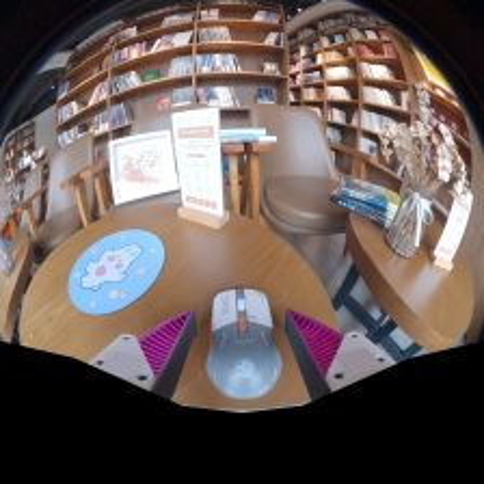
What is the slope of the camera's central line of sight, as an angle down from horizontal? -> about 38 deg
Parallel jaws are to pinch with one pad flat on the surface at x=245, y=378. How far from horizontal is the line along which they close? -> about 47 deg
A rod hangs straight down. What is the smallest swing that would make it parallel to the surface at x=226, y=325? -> about 70 deg
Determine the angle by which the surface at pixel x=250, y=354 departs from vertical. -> about 84 deg
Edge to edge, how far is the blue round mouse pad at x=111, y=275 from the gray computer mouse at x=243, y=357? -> about 0.105 meters
